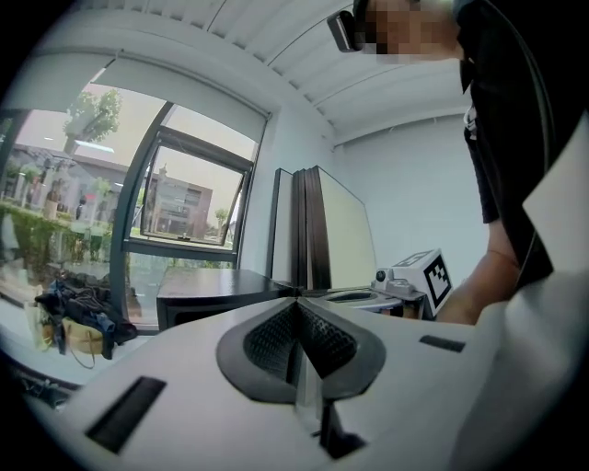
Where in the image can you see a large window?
(190,198)

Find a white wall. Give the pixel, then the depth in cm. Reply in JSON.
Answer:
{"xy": [414, 201], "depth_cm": 112.0}

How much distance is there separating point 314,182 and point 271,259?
1.975ft

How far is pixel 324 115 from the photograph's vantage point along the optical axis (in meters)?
1.472

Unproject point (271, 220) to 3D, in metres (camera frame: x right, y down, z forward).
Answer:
(-0.174, -0.095, 0.998)

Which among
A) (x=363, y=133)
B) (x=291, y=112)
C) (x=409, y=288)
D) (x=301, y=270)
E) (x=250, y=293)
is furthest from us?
(x=363, y=133)

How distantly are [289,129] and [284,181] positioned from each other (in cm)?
65.6

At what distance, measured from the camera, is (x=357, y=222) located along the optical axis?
1.172m

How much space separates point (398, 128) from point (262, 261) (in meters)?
2.145

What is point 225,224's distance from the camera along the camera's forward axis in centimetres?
119.2

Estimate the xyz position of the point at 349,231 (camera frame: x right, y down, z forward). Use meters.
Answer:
(0.407, -0.015, 1.000)

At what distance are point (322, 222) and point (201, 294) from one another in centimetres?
69.3

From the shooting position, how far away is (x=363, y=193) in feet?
4.922

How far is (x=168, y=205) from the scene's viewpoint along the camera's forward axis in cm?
83.4

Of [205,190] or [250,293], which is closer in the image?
[250,293]

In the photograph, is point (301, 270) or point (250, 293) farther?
point (301, 270)

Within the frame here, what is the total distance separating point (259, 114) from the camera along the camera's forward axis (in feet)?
3.904

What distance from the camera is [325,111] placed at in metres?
1.416

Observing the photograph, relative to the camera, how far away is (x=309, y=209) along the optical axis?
2.974 ft
